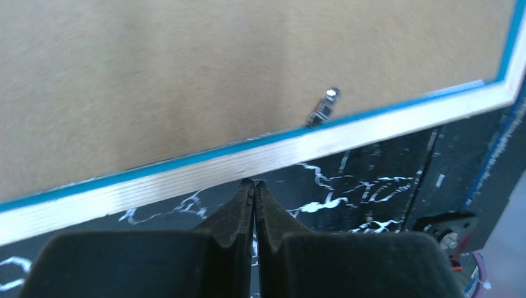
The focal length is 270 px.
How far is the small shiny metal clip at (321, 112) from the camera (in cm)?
15.0
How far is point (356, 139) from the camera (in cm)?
16.8
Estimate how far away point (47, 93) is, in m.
0.11
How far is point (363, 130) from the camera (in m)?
0.17
